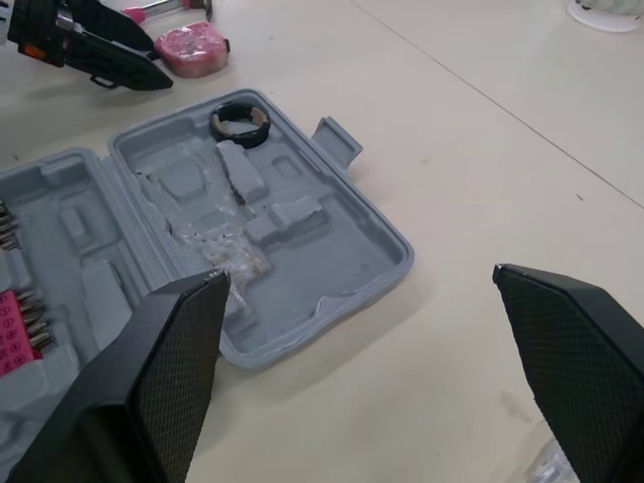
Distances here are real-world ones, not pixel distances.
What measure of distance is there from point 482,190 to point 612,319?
0.782 ft

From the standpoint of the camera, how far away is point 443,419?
7.69 inches

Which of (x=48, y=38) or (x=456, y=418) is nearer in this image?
(x=456, y=418)

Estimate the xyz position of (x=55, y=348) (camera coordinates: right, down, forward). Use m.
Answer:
(-0.137, 0.053, 0.200)

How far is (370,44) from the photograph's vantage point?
0.401 metres

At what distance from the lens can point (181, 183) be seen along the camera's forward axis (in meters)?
0.269

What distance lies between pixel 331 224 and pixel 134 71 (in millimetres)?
211

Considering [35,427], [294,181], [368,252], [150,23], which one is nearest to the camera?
[35,427]

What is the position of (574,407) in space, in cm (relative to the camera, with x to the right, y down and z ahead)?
(4.6, 3.0, 7.2)

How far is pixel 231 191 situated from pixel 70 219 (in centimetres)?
10.0

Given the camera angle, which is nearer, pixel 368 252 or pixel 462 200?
pixel 368 252

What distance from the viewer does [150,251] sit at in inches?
8.88

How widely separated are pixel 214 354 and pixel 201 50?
1.098 feet

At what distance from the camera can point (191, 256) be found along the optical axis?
228 millimetres

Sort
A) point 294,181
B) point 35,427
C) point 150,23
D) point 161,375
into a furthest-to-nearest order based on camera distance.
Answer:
point 150,23 > point 294,181 > point 35,427 > point 161,375

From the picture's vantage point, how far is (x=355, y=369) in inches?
8.07

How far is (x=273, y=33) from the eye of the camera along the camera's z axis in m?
0.404

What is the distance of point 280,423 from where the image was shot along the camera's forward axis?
0.617 ft

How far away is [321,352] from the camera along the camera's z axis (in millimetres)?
210

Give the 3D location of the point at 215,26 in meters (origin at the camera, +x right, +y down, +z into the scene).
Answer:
(-0.113, -0.226, 0.409)

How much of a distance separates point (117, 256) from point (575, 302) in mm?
228

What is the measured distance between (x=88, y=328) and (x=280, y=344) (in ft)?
0.336

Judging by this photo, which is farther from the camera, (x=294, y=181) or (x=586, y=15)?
(x=586, y=15)
